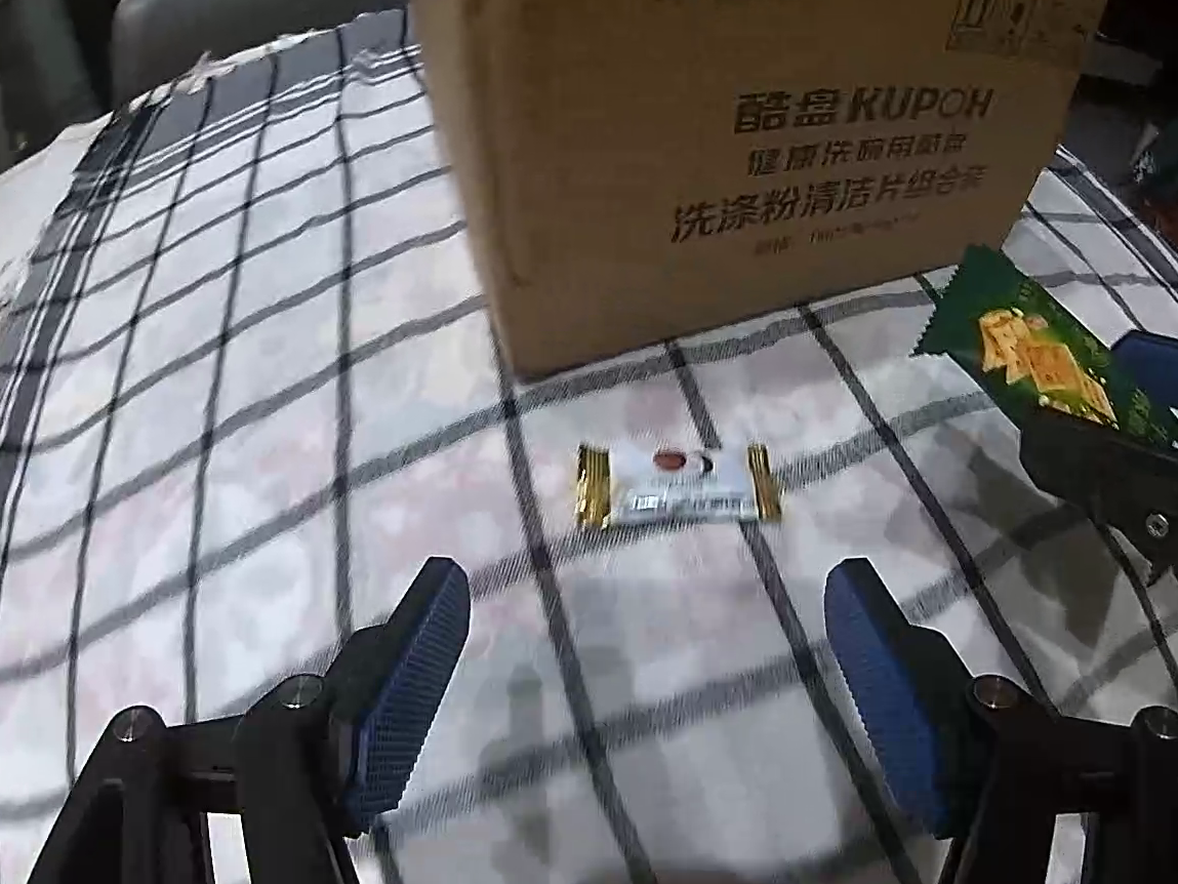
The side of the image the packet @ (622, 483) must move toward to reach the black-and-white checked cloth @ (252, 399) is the left.
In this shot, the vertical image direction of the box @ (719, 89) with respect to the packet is up.
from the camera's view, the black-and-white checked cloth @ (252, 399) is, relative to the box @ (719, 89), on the left.
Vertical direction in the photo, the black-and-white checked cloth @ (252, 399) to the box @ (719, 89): up.
